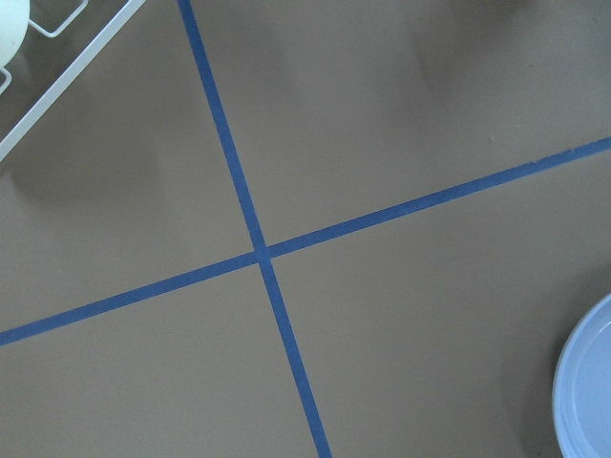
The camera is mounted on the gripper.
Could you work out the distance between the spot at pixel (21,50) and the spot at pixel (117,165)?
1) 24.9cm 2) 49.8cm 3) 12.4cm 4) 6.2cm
3
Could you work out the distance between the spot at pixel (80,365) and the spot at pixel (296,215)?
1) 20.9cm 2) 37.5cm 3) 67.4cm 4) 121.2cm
1
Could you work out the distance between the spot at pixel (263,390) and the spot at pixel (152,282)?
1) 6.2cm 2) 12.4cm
2
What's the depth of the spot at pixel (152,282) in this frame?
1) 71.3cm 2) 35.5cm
2
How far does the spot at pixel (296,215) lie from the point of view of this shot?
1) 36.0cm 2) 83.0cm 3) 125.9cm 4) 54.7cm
1
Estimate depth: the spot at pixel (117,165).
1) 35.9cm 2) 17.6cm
1
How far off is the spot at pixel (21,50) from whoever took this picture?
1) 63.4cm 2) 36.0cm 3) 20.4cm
2
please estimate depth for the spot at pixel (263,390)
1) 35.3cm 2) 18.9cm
1
